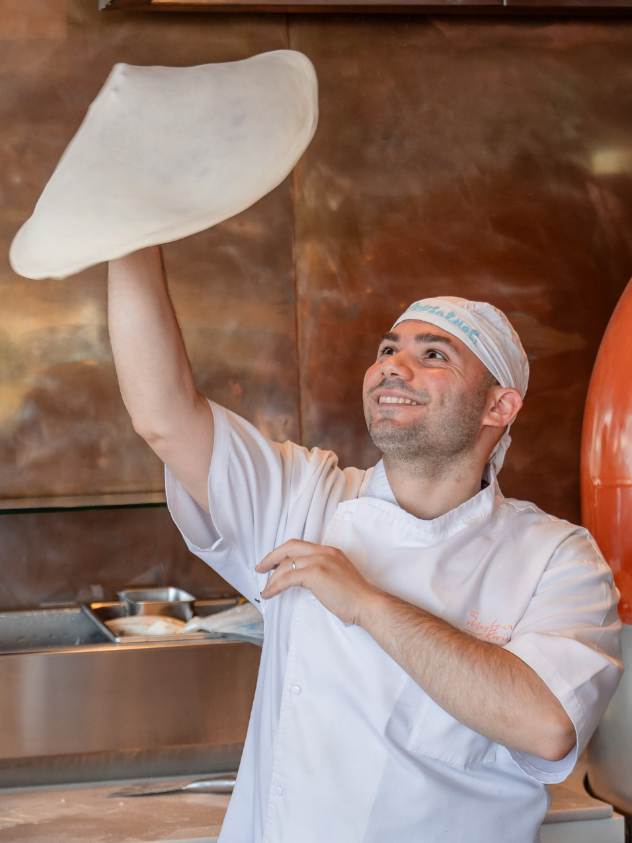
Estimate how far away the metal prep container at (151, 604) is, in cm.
274.6
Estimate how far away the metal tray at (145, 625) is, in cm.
264.1
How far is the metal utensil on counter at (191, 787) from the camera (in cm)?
244.5
